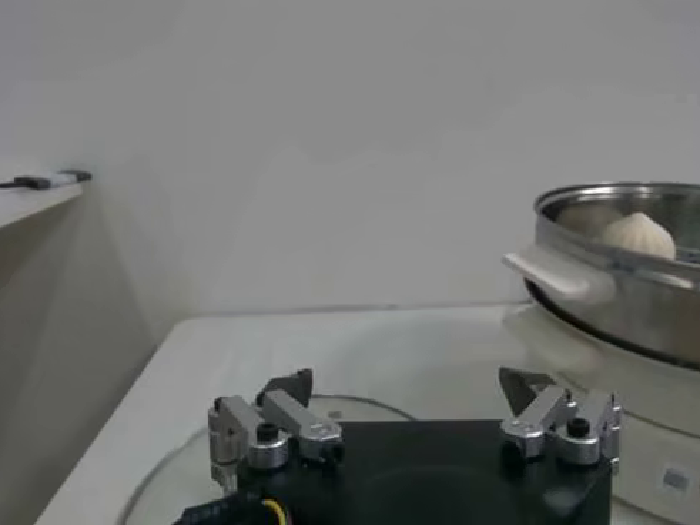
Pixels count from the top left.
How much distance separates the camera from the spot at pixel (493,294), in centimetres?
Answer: roughly 72.0 centimetres
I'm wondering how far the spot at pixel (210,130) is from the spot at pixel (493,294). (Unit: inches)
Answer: roughly 18.8 inches
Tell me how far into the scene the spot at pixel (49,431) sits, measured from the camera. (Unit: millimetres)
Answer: roughly 803 millimetres
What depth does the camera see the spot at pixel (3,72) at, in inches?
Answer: roughly 24.3 inches
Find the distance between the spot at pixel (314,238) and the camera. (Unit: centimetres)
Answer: roughly 69.2 centimetres
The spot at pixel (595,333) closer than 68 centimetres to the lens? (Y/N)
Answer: Y
